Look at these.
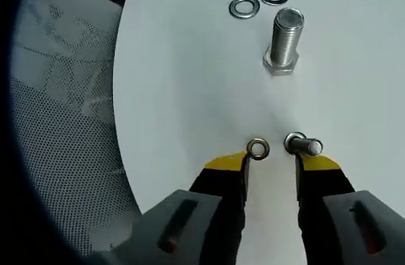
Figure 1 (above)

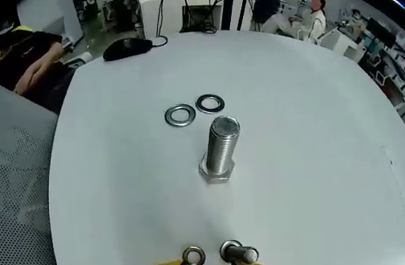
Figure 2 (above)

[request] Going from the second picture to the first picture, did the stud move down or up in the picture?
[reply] up
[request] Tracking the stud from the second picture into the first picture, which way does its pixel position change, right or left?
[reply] right
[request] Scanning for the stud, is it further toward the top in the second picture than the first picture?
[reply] no
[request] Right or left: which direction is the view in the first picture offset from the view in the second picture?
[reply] left
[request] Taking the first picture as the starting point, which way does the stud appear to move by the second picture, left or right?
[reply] left
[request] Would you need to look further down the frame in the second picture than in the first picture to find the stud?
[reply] yes
